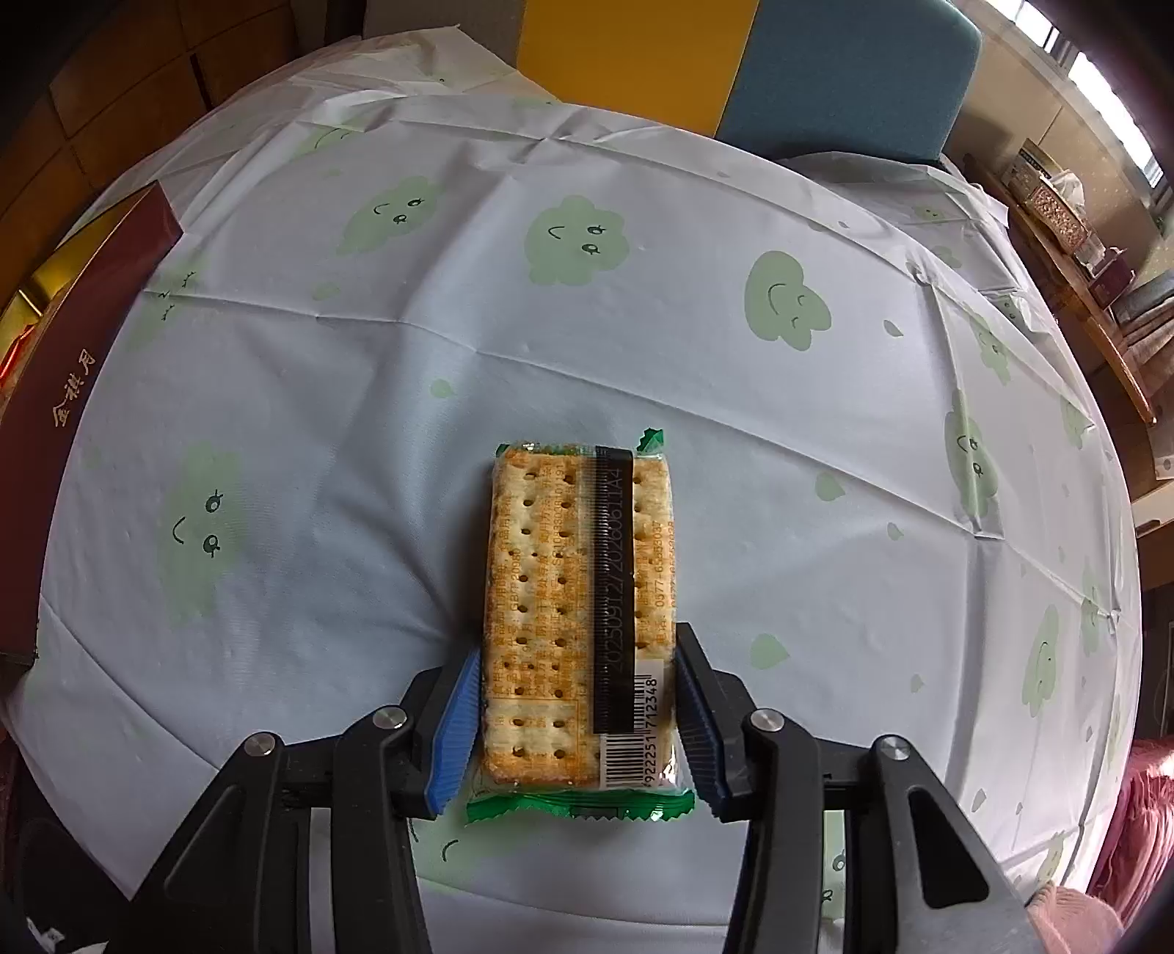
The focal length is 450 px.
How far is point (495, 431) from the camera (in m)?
0.139
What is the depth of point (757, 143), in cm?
51.2
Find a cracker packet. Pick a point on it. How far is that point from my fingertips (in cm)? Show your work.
Where the fingertips would meet: pixel (580, 637), depth ~ 12.9 cm
Cracker packet: pixel (580, 591), depth ~ 10.7 cm
Forward = object depth - fingertip depth = 10.7 - 12.9 = -2.2 cm
Right of the fingertips ~ 0.0 cm
Down from the fingertips ~ -1.8 cm
Total distance = sqrt(forward**2 + right**2 + down**2) = sqrt((-2.2)**2 + 0.0**2 + (-1.8)**2) = 2.8 cm
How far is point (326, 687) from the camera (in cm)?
10.8
